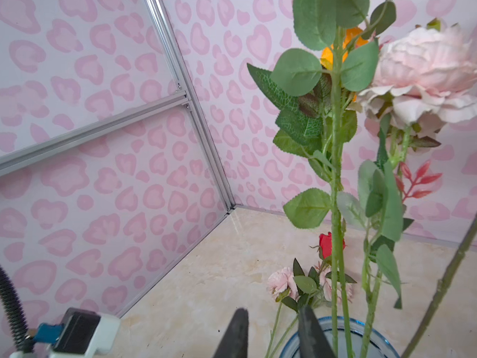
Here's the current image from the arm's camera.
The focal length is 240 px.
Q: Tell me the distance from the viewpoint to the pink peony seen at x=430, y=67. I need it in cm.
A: 13.8
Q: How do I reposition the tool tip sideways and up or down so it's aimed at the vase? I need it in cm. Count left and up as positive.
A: -9.0, -11.2
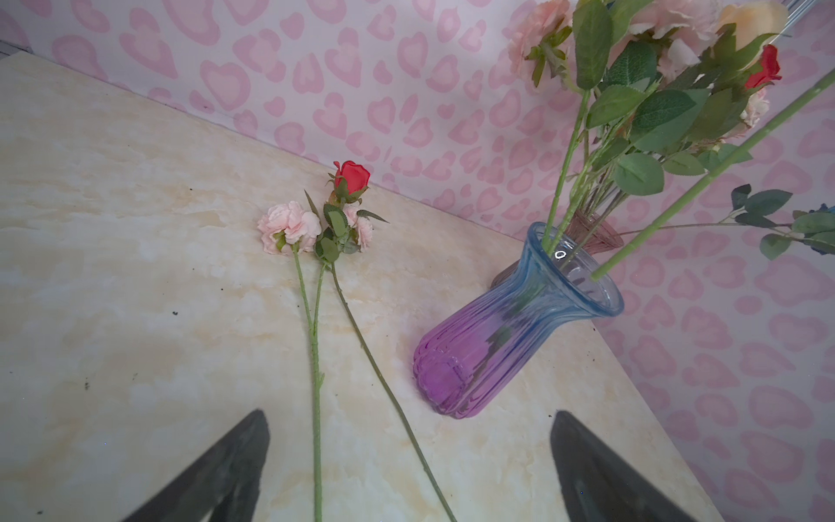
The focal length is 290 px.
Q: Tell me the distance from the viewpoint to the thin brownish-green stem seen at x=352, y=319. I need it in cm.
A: 37.4
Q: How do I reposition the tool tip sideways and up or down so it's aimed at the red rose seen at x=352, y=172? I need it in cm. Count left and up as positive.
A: +7.6, +0.1
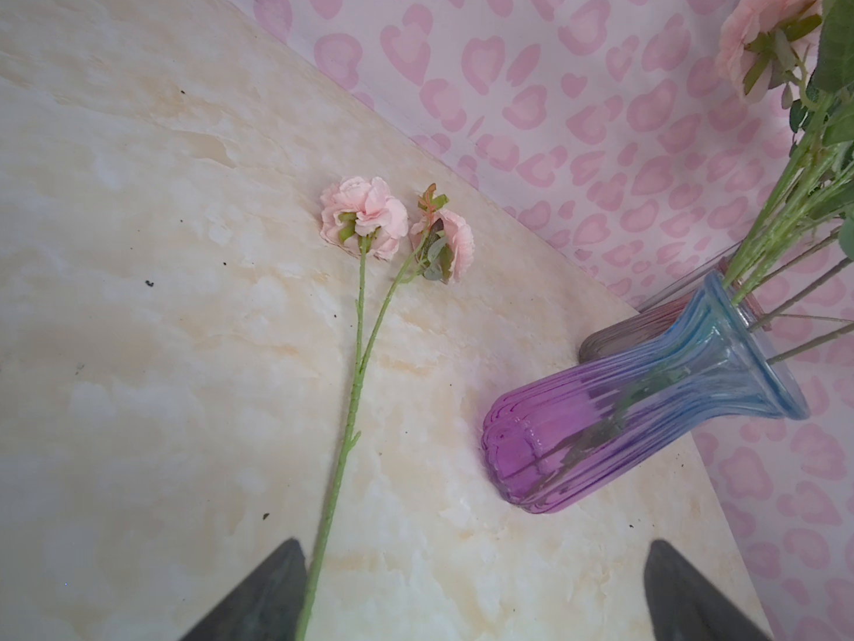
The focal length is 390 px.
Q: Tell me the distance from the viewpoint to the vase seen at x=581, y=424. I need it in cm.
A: 29.7
